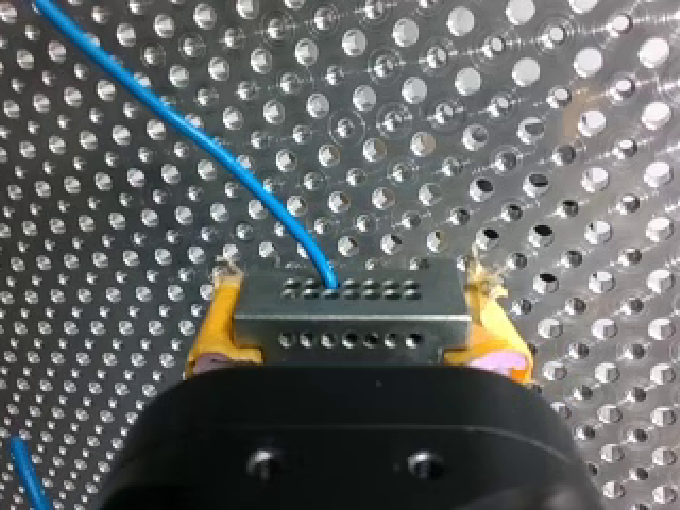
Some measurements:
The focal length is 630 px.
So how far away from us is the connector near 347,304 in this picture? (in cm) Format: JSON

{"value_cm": 11.9}

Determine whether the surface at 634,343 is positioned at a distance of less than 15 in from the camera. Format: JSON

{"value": true}

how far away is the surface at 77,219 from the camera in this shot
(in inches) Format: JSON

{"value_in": 12.9}

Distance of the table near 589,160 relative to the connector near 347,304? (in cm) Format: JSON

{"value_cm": 14.1}

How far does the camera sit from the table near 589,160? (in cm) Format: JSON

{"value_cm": 22.2}

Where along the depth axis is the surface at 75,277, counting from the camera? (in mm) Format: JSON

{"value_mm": 346}

